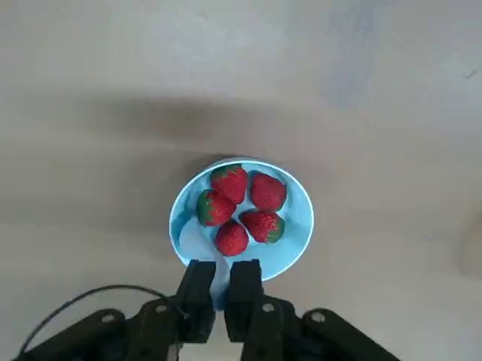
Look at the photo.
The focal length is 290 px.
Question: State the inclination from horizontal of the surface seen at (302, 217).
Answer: Around 65 deg

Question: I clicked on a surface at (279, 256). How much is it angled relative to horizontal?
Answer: Around 63 deg

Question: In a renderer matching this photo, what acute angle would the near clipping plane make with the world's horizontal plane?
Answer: Around 22 deg

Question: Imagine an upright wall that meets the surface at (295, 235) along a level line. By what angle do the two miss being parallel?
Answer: Around 26 deg

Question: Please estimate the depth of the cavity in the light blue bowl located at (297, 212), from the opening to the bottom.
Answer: Around 3.5cm

